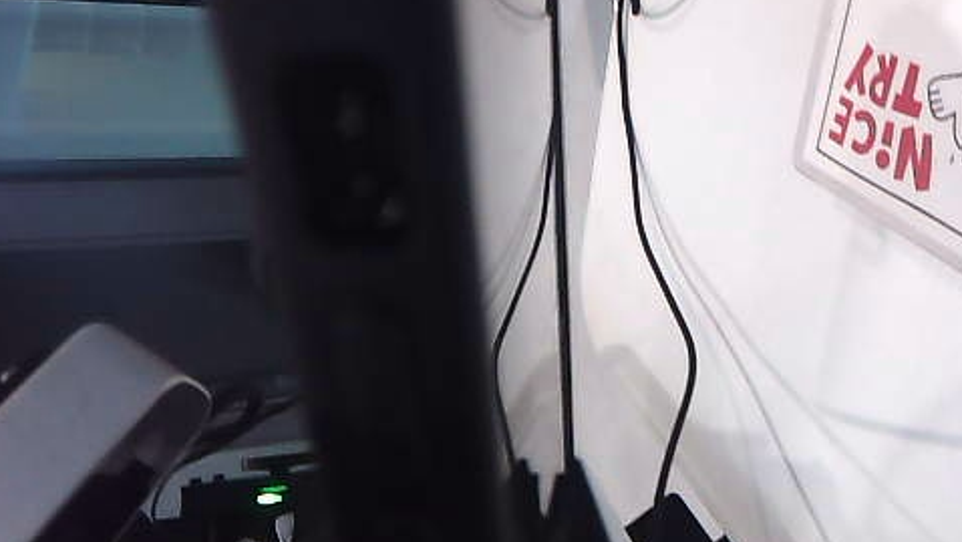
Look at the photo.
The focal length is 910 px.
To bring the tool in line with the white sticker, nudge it right.
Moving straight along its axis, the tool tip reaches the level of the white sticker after 18.5 centimetres.
